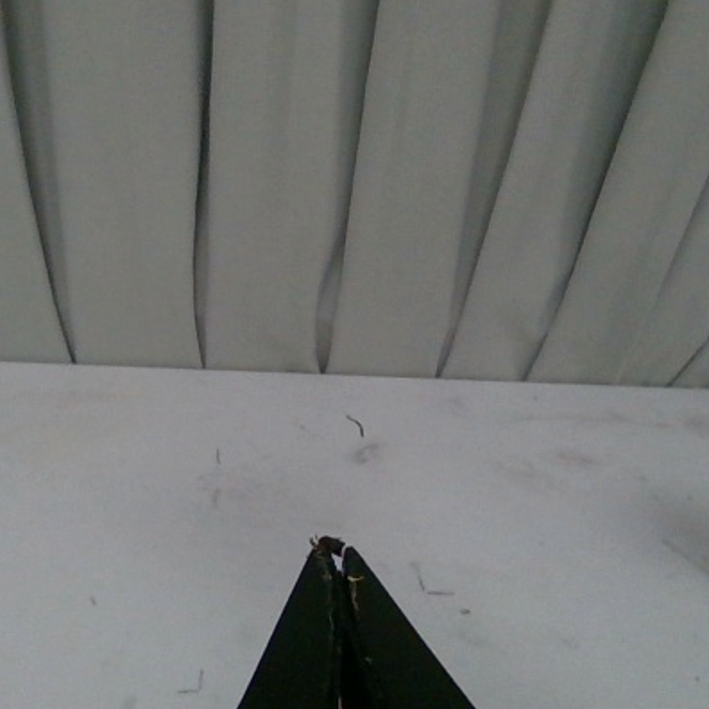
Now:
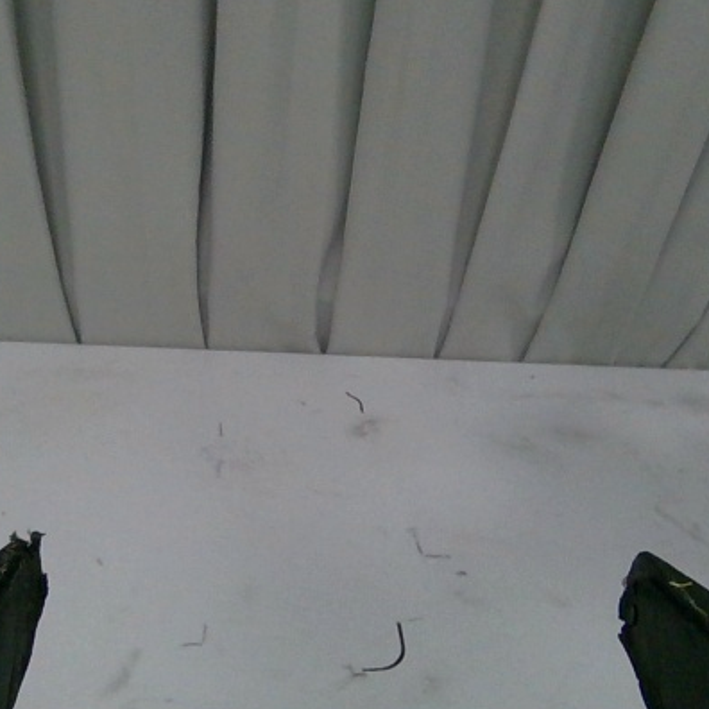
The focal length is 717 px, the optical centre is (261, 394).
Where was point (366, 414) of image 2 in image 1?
[366, 439]
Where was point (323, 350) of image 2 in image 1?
[322, 369]
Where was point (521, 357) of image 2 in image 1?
[525, 376]
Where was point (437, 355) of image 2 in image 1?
[439, 375]
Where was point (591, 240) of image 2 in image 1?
[597, 260]
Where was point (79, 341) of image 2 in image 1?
[74, 360]
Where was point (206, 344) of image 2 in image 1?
[204, 364]
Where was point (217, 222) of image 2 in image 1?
[214, 242]
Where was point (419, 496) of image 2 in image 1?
[421, 527]
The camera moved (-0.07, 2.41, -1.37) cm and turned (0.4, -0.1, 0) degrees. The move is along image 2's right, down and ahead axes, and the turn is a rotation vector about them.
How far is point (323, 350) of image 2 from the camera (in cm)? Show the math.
Same point in image 1: (322, 369)
Lens distortion: small
Without the rotation = (322, 369) rotated by (-0.4, 0.1, 0) degrees = (323, 374)
Parallax in y = 374 - 350 = 24 px
Pixels from centre = 374 - 394 = -20 px
Depth = (focal length × move down - pixels from centre × move ahead) / parallax = (717 × 2.41 - (-20) × (-1.37)) / 24 = (1727.97 - 27.4) / 24 = 1700.57 / 24 = 70.9 cm
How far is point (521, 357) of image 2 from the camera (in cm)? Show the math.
Same point in image 1: (525, 376)
Lens distortion: small
Without the rotation = (525, 376) rotated by (-0.4, 0.1, 0) degrees = (526, 381)
Parallax in y = 381 - 357 = 24 px
Pixels from centre = 381 - 394 = -13 px
Depth = (focal length × move down - pixels from centre × move ahead) / parallax = (717 × 2.41 - (-13) × (-1.37)) / 24 = (1727.97 - 17.81) / 24 = 1710.16 / 24 = 71.3 cm
